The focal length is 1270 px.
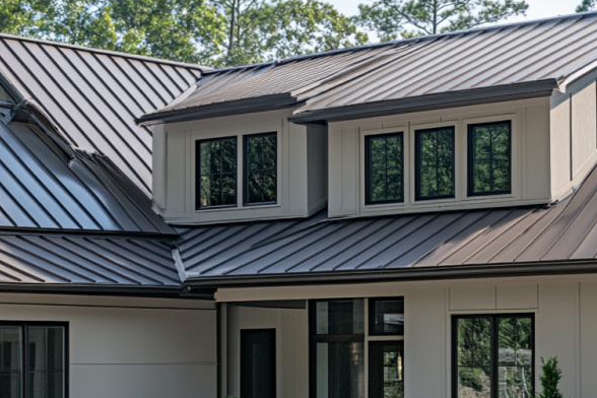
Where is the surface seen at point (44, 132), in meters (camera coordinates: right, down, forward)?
(-4.86, -1.27, 24.24)

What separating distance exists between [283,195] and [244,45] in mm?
36350

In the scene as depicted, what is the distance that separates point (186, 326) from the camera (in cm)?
2193

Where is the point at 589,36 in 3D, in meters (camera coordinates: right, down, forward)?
(5.02, -2.81, 22.03)

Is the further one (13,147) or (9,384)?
(13,147)

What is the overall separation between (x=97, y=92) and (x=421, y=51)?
22.6ft

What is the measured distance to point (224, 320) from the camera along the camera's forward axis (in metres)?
22.7

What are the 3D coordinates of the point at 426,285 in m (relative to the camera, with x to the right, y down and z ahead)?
(1.95, 1.32, 19.21)

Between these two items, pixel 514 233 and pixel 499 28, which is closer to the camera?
pixel 514 233

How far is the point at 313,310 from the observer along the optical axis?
21538 millimetres

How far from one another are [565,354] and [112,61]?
14.0 meters

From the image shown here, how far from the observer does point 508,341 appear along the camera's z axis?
18.5 m

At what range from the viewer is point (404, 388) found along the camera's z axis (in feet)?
63.5

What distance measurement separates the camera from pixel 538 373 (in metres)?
18.2

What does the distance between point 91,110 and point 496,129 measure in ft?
30.3

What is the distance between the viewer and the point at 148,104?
88.7ft

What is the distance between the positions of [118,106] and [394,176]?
762cm

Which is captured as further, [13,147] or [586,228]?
[13,147]

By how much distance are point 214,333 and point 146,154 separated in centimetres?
483

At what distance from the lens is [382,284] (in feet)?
64.2

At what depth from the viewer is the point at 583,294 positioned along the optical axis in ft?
58.2
